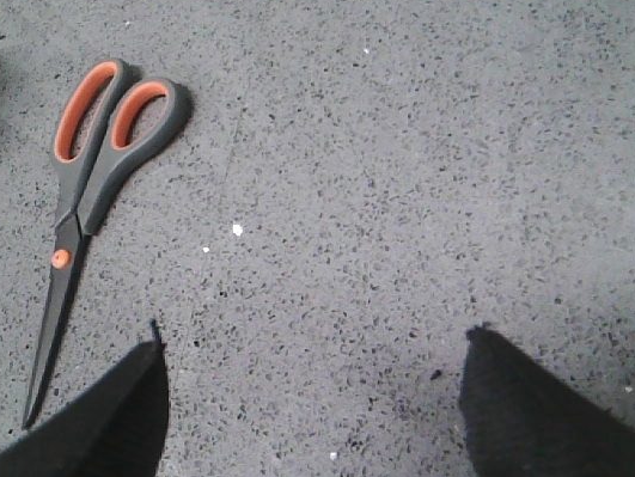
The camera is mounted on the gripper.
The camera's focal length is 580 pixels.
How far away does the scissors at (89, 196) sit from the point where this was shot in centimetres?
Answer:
30.5
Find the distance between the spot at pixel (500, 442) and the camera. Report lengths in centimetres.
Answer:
9.7
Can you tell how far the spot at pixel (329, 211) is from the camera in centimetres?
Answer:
26.6
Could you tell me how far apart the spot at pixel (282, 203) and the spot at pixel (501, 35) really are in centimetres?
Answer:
12.9
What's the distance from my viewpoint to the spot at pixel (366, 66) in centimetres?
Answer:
29.0
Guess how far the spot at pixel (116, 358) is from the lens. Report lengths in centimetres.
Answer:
27.4
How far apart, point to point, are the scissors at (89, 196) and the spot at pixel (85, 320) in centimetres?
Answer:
6.4
